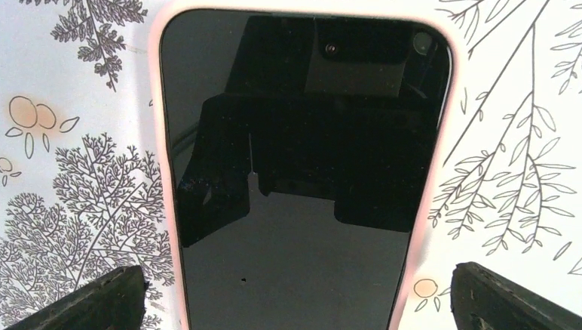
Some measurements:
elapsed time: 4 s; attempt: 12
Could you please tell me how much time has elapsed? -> 4 seconds.
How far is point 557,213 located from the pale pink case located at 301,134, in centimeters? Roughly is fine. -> 8 centimeters
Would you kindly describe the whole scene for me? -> A device with a dark, glossy screen and a pale pink edge lies on a white surface printed with line drawings of branches and leaves. Dark reflections can be seen in the screen. Two dark gripper tips show at the lower left and lower right edges of the photo.
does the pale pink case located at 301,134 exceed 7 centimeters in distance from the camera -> yes
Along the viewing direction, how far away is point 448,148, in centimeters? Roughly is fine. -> 9 centimeters
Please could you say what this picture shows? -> It shows a device with a shiny black screen and a pale pink edge, lying on a white surface with a plant pattern, between two dark gripper tips.
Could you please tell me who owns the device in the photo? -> Sorry, the photo can't show that.
